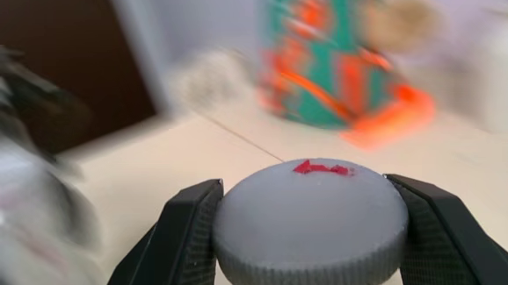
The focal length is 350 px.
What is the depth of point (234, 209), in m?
0.090
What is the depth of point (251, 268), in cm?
7.1
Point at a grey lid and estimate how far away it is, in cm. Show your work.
Location: (309, 232)
Edges: (214, 231), (406, 231)
Apparent size = 406 - 214 = 192 px
True size ~ 4.4 cm
Distance from the camera = focal length * true size / apparent size = 350 * 4.4 / 192 = 8.0 cm
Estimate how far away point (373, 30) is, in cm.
45.3
